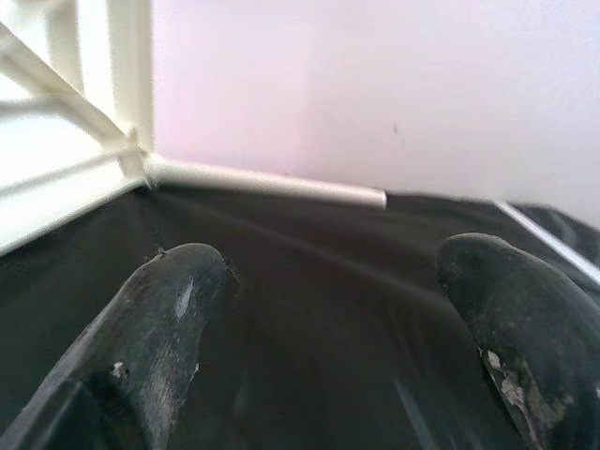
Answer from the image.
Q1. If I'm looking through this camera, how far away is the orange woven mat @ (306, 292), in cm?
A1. I can't see the orange woven mat here.

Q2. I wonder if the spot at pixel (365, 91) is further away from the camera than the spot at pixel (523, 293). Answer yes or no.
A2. yes

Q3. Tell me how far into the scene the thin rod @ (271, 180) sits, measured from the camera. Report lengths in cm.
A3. 56.8 cm

